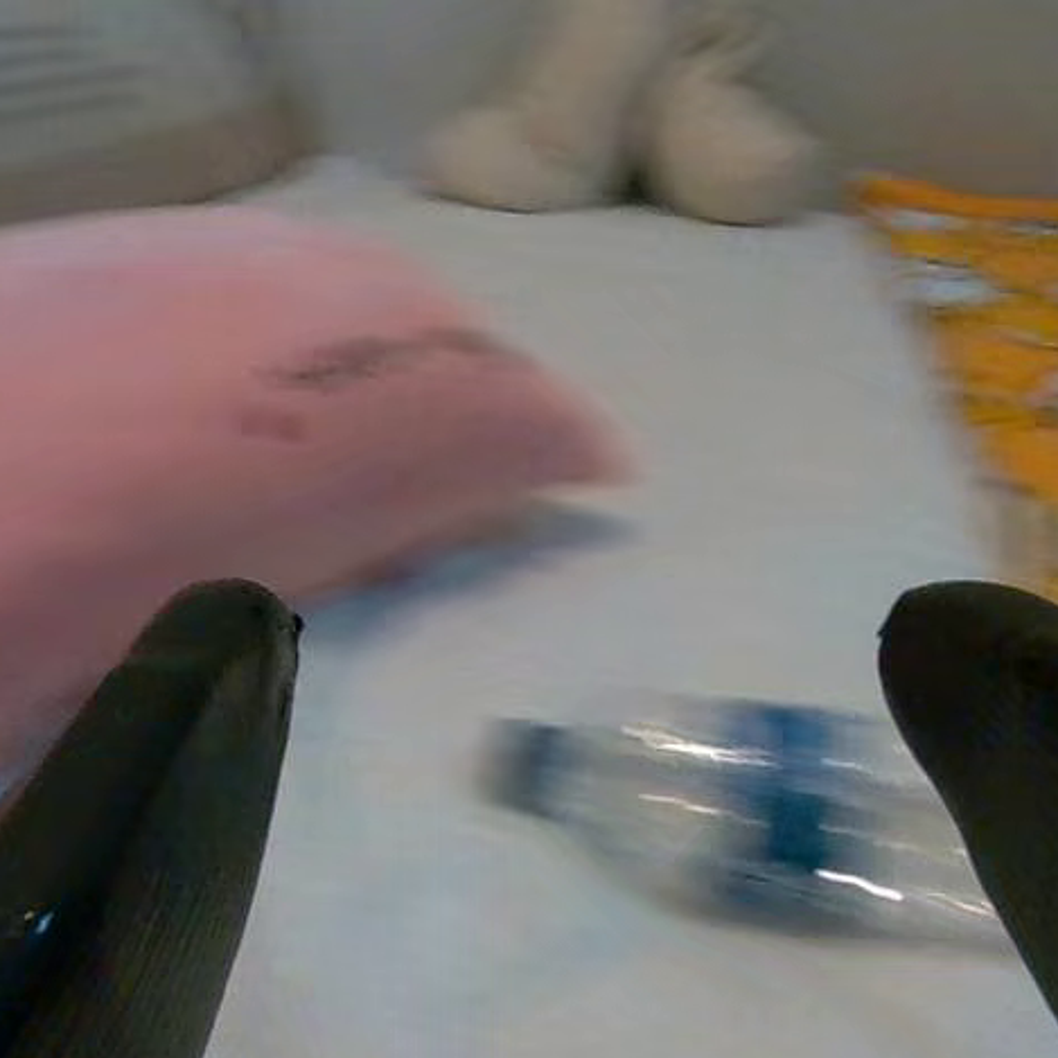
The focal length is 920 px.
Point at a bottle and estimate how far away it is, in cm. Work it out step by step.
Pixel: (743, 810)
Endpoints: (741, 919), (764, 706)
Span in pixels = √((764 - 741)² + (919 - 706)²) = 214 px
Real span ≈ 6.3 cm
Distance from the camera = focal length × real span / span in pixels = 920 × 6.3 / 214 = 27.1 cm
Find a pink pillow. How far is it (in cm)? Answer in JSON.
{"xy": [86, 416], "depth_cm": 28.6}
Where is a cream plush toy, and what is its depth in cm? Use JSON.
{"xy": [632, 89], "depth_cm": 98.9}
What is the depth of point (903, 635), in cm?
9.9
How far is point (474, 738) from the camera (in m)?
0.322
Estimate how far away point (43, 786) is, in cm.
6.4
